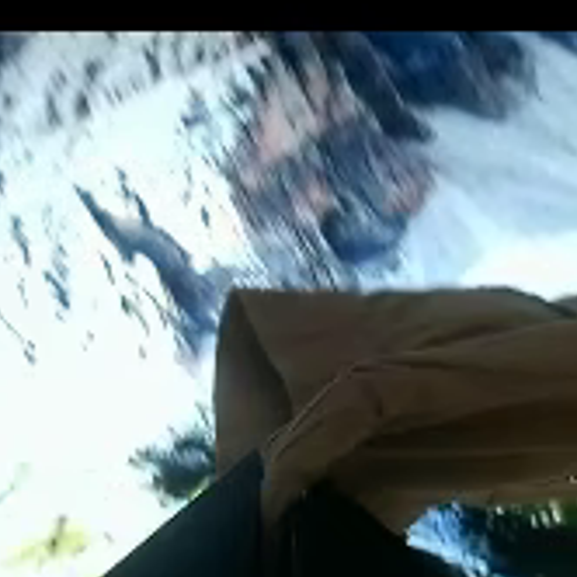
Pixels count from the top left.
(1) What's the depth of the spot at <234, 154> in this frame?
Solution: 43.8 cm
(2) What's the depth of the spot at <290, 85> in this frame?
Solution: 44.3 cm
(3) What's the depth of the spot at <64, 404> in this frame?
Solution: 42.4 cm
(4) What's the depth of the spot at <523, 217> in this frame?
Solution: 42.0 cm
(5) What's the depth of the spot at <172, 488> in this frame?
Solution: 41.2 cm
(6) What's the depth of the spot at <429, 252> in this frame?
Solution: 42.1 cm
